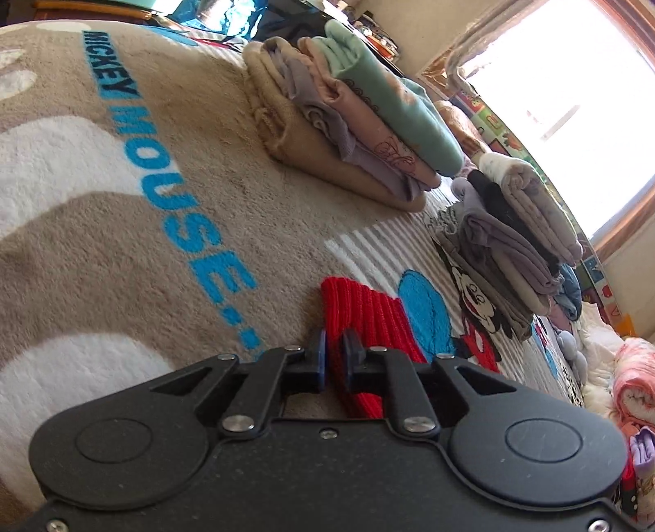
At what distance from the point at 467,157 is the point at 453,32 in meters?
0.938

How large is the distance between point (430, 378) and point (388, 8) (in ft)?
7.215

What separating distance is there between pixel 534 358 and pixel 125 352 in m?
0.588

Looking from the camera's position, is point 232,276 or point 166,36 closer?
point 232,276

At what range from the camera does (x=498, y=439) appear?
1.96 inches

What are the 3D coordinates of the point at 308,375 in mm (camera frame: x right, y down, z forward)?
(-7, 36, 94)

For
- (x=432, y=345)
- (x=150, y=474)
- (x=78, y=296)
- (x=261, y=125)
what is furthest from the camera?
(x=261, y=125)

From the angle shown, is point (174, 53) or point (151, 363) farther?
point (174, 53)

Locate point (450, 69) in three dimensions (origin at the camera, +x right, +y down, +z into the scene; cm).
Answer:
(63.8, -102.7, 128.0)

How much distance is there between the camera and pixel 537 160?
1.301m

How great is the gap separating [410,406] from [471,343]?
25.5 centimetres

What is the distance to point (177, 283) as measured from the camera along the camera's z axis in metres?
0.119

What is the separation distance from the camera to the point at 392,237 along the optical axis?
30.4 cm

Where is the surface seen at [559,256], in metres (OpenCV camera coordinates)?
(0.406, -0.013, 0.426)

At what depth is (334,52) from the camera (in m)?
0.257

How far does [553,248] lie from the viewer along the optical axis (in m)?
0.423

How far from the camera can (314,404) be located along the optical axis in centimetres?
12.6

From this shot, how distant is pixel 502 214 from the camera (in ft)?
1.310

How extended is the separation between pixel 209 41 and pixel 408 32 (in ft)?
5.386

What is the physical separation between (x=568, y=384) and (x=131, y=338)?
98.8 centimetres

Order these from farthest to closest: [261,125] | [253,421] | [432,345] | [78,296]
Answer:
[261,125] → [432,345] → [78,296] → [253,421]

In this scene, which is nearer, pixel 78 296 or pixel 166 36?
pixel 78 296

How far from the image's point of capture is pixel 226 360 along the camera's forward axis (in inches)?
3.55
